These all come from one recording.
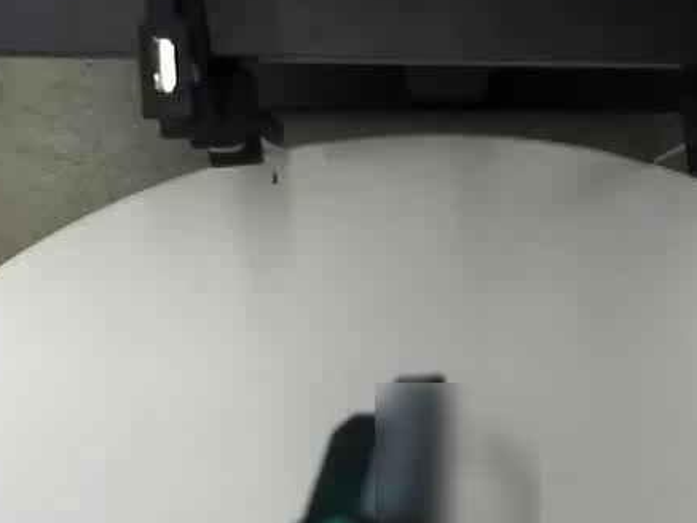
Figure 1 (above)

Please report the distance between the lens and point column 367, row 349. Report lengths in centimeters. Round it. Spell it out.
Seventy-one centimetres

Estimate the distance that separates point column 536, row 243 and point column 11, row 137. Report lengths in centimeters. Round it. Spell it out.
Ninety-eight centimetres

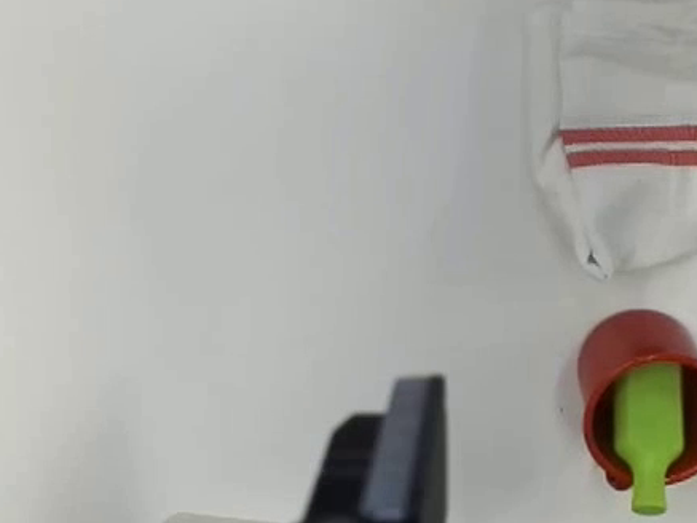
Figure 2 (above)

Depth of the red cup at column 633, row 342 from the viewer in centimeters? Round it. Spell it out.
Seventy centimetres

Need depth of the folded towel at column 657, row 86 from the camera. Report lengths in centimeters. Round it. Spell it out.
Sixty-six centimetres

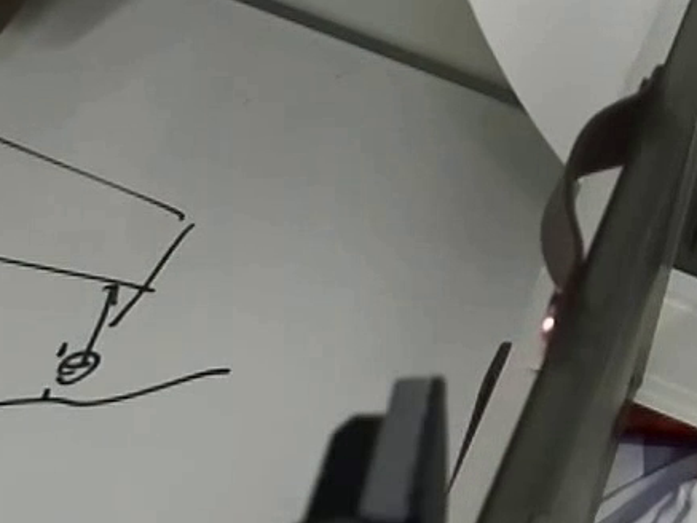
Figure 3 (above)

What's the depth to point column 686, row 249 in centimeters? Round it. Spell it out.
Forty-nine centimetres

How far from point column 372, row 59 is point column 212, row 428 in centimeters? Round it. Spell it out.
Thirty-nine centimetres

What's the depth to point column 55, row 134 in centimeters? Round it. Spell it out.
Ninety-six centimetres

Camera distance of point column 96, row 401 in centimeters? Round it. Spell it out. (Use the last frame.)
Eighty-one centimetres

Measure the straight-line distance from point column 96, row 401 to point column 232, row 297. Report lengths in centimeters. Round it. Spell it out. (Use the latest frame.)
Twelve centimetres

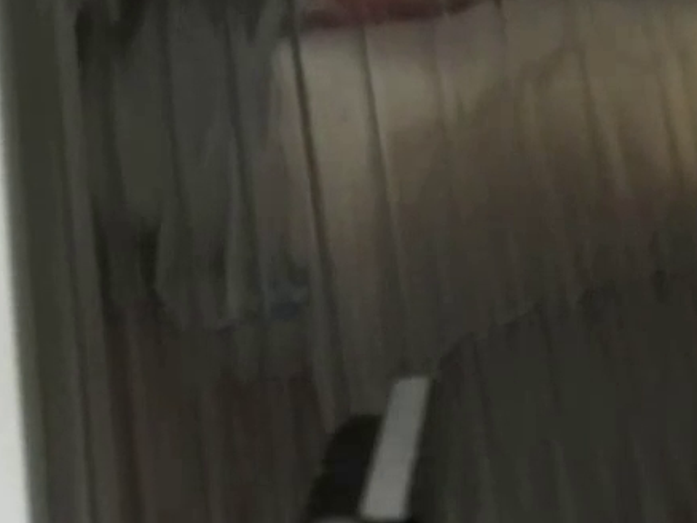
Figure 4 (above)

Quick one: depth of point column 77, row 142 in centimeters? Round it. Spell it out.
Twenty-three centimetres

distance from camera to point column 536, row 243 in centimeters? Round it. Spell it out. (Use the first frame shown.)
Seventy centimetres

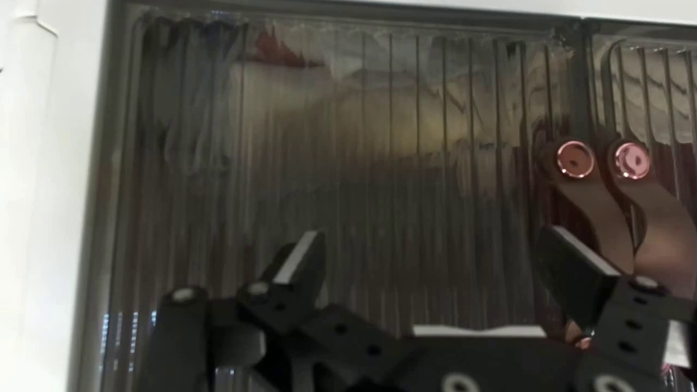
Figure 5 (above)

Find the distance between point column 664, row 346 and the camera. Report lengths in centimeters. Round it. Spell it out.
Nine centimetres

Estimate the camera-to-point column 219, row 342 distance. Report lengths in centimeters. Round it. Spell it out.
Nine centimetres

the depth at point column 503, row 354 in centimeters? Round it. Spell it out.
Nine centimetres

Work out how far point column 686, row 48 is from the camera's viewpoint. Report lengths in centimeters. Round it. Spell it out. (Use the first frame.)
Forty-three centimetres

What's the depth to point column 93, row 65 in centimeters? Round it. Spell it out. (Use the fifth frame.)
Sixteen centimetres

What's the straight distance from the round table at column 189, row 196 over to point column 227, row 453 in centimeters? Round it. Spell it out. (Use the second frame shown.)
Eighteen centimetres

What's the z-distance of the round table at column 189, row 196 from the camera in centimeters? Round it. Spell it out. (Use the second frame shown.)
Seventy-five centimetres

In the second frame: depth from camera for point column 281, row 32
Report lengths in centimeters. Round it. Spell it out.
Seventy centimetres

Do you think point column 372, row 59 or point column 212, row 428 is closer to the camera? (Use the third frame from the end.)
Point column 212, row 428

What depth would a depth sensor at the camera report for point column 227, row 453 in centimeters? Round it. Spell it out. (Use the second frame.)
Eighty centimetres

